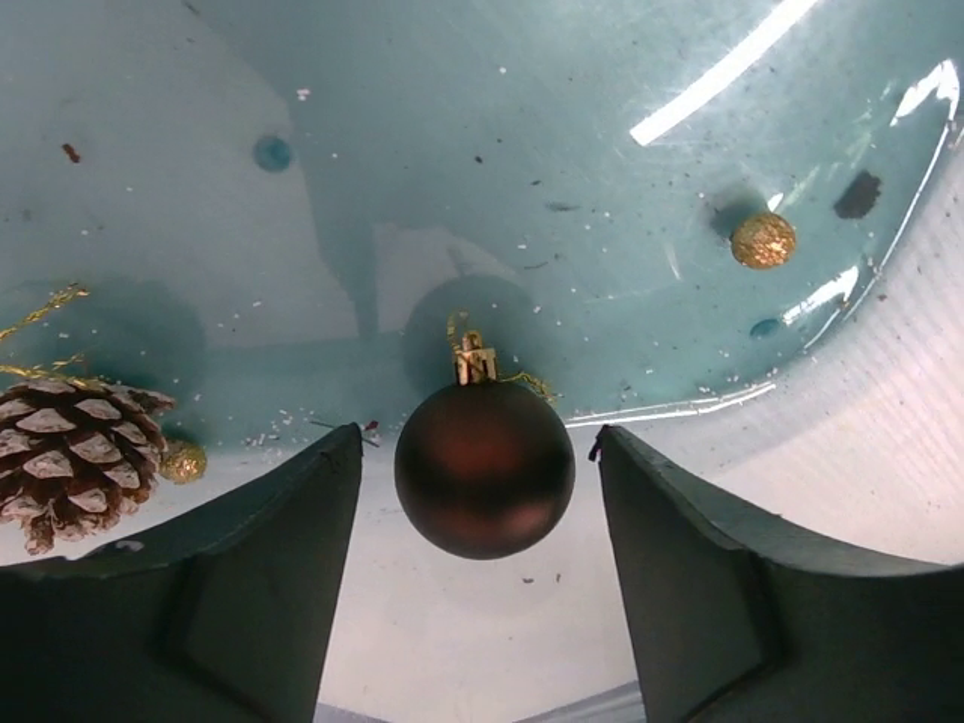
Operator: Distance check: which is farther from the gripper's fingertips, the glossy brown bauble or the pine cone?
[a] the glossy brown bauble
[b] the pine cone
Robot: b
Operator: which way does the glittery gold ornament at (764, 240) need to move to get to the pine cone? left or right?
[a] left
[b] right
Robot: a
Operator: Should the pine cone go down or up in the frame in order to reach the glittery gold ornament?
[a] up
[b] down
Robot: a
